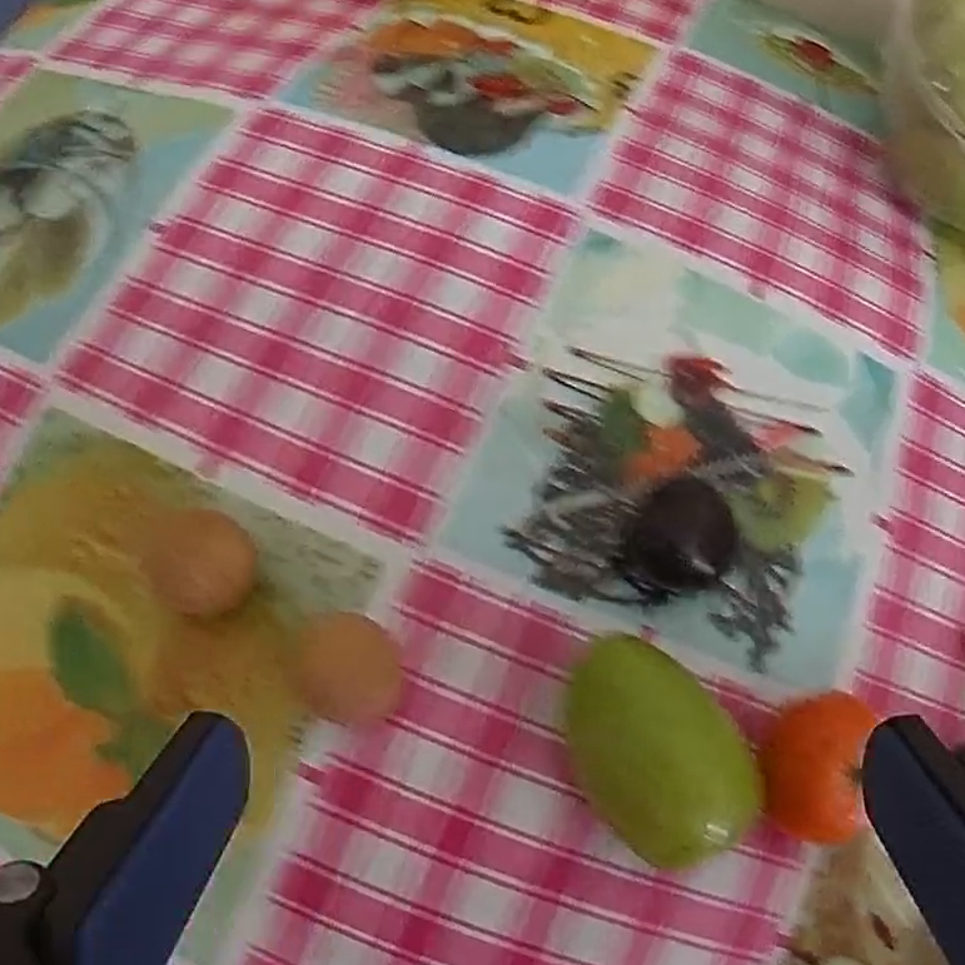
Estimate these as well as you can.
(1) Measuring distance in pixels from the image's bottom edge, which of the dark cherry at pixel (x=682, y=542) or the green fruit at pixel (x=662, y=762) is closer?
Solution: The green fruit
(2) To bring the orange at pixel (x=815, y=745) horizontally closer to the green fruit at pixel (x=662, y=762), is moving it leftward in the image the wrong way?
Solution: No
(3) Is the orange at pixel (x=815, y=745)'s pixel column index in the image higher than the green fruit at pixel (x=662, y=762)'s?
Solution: Yes
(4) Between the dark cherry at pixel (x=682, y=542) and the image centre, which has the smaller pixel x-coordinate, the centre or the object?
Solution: The centre
